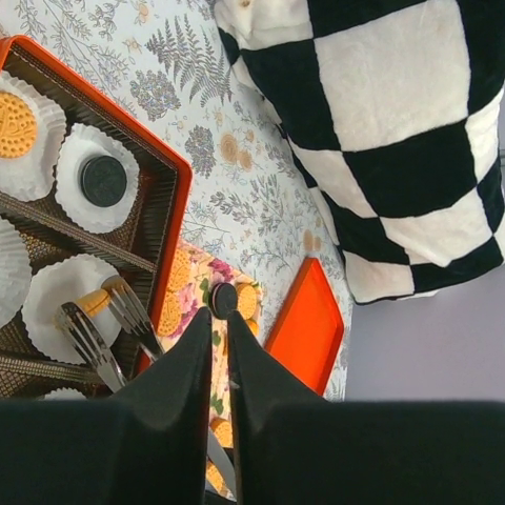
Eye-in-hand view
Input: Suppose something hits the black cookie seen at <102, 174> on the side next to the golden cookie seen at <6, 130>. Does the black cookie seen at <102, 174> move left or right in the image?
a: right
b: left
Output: a: right
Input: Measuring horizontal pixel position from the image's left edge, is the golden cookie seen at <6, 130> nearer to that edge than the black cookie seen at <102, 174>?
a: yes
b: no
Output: a: yes
